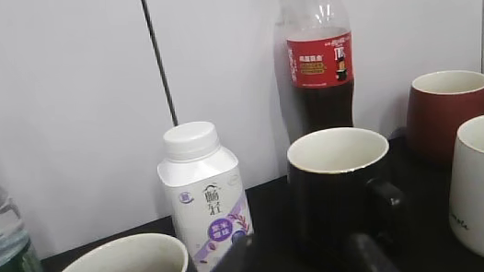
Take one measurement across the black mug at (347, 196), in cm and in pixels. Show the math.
Physical size ≈ 8.1 cm
Edges: (295, 203), (399, 190)
Size in pixels = √((399 - 295)² + (203 - 190)²) = 105 px
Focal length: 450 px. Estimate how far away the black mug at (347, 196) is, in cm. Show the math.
Distance = focal length · physical size / size in pixels = 450 · 8.1 / 105 = 34.7 cm
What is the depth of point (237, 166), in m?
0.343
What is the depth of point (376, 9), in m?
0.507
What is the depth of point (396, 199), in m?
0.307
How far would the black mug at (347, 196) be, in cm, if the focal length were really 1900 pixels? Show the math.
Distance = focal length · physical size / size in pixels = 1900 · 8.1 / 105 = 146.6 cm
